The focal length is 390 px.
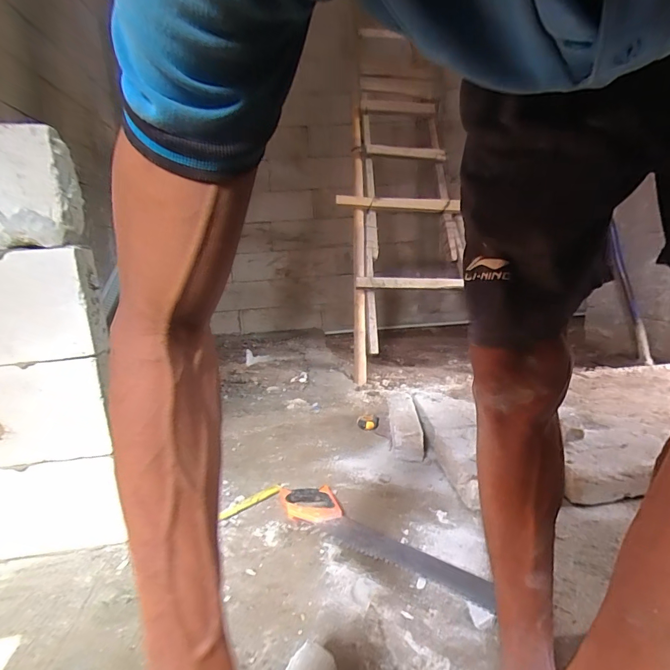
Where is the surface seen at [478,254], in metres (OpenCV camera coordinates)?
(0.140, -0.079, 0.384)

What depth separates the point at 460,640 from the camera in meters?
0.602

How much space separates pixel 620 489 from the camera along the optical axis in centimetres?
88.0

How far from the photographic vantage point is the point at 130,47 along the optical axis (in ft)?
0.628

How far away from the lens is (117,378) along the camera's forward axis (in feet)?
0.853

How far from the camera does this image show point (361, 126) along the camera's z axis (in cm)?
230.1

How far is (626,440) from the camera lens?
101.4 centimetres

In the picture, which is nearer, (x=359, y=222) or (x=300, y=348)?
(x=359, y=222)

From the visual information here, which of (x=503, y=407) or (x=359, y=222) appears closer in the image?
(x=503, y=407)

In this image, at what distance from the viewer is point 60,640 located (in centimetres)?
65.8

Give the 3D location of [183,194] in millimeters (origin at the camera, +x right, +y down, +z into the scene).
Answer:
(-86, -80, 224)

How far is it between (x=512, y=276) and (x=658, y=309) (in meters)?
2.126

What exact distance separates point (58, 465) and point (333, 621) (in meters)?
0.638

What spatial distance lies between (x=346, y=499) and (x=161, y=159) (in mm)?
914

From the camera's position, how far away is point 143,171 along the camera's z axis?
22.2 cm

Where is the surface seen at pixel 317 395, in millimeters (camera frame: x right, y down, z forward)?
(-75, 253, 1643)

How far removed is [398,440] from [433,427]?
142 mm

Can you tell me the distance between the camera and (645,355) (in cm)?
188.6

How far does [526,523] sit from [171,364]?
0.395 metres

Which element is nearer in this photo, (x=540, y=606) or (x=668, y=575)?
(x=668, y=575)

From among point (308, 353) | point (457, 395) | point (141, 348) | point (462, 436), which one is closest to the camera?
point (141, 348)

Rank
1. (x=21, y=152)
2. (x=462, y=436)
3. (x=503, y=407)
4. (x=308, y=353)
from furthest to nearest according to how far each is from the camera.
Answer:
(x=308, y=353) > (x=462, y=436) > (x=21, y=152) > (x=503, y=407)

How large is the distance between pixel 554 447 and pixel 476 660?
0.380m
